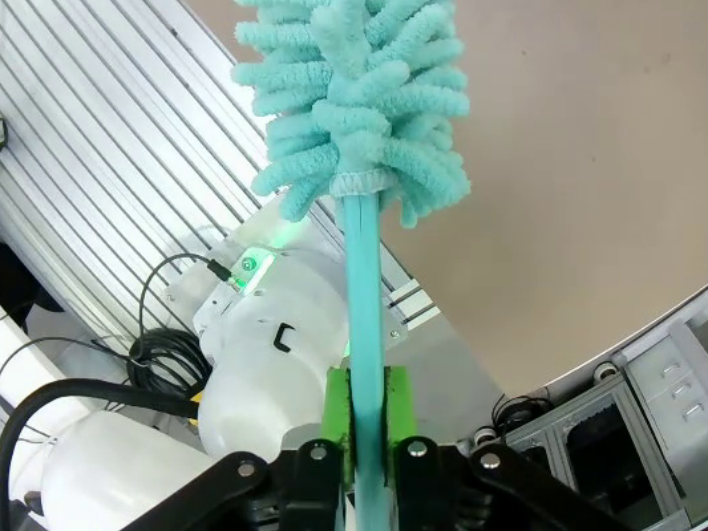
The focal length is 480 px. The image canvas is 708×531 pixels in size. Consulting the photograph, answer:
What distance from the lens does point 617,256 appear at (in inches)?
15.22

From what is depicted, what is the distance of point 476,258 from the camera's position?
40.1cm

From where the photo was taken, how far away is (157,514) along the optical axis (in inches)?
3.34

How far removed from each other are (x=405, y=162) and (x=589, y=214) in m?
0.323

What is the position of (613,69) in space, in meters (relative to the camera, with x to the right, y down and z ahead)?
(0.204, -0.152, 0.314)

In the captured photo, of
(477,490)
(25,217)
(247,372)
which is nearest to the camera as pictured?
(477,490)

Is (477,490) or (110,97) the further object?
(110,97)

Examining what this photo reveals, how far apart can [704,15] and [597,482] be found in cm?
136.3

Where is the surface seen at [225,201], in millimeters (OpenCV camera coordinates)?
(-151, -75, 543)

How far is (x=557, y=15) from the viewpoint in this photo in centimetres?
30.1

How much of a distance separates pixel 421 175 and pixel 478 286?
0.319m

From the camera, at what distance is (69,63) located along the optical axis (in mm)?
477

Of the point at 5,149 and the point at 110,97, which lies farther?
the point at 5,149

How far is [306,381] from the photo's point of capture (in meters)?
0.403

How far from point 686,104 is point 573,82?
0.110 m

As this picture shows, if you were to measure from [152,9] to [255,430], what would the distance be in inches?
17.73

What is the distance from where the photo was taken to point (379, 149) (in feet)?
0.351

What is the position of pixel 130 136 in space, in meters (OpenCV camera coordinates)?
(-0.267, -0.155, 0.517)

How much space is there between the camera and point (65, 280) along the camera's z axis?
2.046 ft

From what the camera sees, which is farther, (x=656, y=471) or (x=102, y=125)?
(x=656, y=471)

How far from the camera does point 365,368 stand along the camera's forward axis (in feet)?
0.406

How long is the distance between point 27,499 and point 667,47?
48.97 inches

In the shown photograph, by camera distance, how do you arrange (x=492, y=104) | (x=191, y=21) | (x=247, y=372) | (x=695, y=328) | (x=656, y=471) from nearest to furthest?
(x=492, y=104) < (x=247, y=372) < (x=191, y=21) < (x=656, y=471) < (x=695, y=328)
